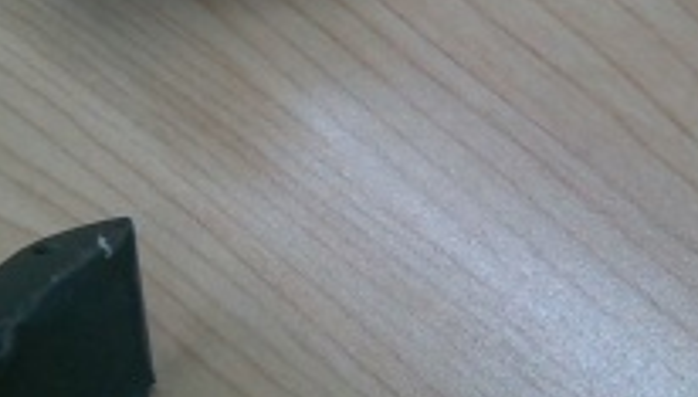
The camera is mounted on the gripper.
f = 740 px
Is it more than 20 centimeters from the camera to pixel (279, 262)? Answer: no
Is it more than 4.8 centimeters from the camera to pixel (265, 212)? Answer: yes
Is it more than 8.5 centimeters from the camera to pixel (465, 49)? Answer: yes
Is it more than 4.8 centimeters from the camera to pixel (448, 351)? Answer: yes
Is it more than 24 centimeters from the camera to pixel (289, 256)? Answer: no
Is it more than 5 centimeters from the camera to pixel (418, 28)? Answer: yes
